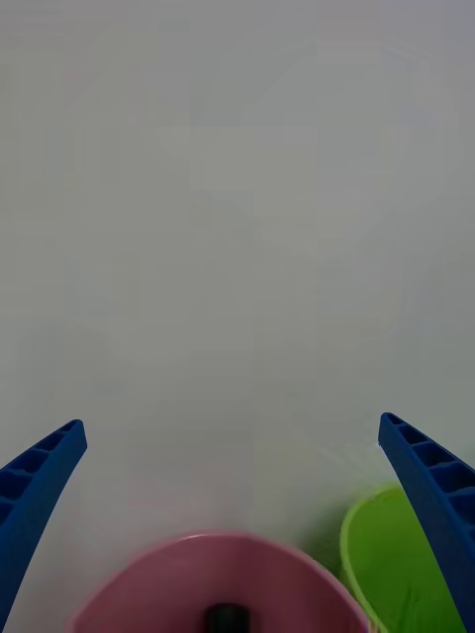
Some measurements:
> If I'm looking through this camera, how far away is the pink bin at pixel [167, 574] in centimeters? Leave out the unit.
24.9
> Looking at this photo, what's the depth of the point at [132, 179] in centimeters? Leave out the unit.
23.7
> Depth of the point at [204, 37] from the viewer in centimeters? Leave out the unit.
24.5
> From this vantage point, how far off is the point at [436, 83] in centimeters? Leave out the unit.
28.2
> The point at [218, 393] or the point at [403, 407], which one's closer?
point at [218, 393]
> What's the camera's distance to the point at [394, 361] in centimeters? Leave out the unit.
29.0
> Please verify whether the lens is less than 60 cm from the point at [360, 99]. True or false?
true
